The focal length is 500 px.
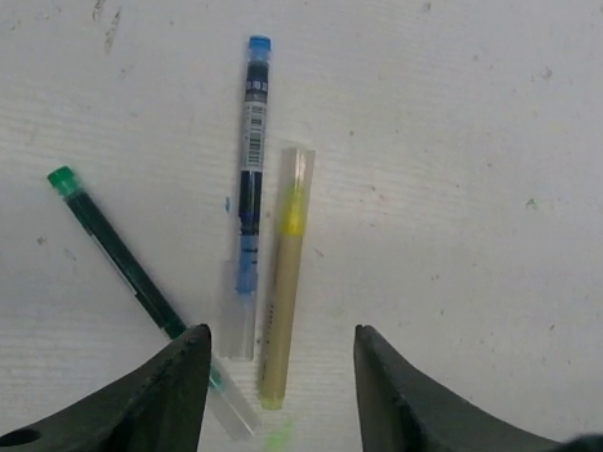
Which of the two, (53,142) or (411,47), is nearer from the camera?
(53,142)

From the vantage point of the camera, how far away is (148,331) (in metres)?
0.218

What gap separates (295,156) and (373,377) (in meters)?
0.140

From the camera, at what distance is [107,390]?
0.094 meters

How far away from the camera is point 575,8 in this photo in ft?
0.861

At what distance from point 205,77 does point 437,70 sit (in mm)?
111

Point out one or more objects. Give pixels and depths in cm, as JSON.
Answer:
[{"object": "barcode strip", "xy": [254, 131], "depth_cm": 21.6}, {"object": "blue pen", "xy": [248, 182], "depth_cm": 21.7}]

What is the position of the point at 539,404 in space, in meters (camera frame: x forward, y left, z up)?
(0.269, -0.132, -0.099)

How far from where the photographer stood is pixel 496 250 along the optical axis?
258 millimetres

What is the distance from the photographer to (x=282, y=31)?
0.226 m

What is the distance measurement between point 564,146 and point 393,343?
139 mm

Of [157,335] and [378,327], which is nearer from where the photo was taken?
[157,335]

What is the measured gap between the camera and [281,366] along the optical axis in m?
0.226

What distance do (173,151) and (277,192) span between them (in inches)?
1.92

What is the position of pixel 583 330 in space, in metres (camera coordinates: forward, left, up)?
(0.274, -0.158, -0.058)

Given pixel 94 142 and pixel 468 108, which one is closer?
pixel 94 142

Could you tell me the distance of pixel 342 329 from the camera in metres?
0.240

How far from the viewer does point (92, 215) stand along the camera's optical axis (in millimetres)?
205
